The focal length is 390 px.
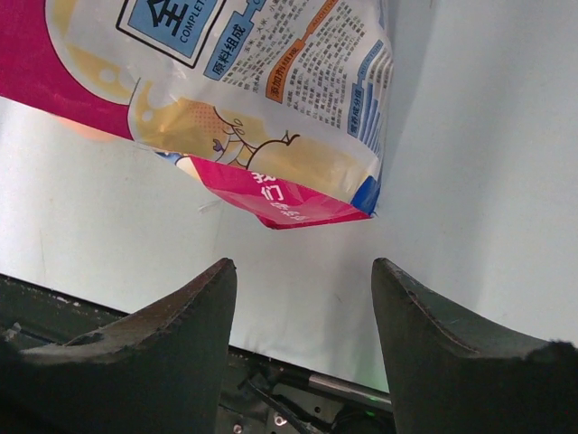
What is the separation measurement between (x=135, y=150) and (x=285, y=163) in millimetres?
316

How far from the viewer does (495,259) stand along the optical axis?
1.123ft

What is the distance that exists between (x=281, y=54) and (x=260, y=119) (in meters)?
0.036

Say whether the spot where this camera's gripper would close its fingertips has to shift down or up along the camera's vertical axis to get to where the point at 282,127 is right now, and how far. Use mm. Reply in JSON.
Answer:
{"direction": "up", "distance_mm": 68}

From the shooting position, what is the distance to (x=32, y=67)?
0.134 meters

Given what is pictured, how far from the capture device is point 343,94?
248 mm

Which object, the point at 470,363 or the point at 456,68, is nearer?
the point at 470,363

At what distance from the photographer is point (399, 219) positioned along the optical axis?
0.371 meters

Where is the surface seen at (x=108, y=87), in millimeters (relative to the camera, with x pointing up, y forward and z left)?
(51, 154, 70)

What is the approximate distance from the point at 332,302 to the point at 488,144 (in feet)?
0.690

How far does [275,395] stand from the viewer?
404 mm

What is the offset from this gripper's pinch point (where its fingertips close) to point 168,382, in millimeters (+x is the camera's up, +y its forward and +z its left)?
(-15, -71, 29)

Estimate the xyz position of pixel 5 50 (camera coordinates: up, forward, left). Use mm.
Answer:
(54, 128, 91)

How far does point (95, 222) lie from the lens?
1.609 feet

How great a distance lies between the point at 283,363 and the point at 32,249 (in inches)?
14.55

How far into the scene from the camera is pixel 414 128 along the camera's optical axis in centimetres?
36.9

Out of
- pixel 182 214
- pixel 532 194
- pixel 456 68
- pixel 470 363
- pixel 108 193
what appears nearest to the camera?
pixel 470 363

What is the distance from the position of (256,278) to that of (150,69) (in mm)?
286

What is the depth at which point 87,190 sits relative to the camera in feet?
1.627

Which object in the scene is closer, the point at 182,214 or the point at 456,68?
the point at 456,68

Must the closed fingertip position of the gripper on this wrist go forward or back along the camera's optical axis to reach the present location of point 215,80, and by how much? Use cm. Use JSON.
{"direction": "forward", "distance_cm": 3.8}

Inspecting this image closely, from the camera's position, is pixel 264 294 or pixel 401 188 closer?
pixel 401 188

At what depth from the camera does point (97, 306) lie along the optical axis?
19.13 inches

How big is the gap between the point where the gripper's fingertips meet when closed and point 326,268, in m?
0.249

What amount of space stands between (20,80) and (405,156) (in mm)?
313

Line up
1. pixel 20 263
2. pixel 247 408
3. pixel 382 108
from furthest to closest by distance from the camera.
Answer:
1. pixel 20 263
2. pixel 247 408
3. pixel 382 108

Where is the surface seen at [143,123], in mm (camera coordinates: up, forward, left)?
(41, 173, 64)
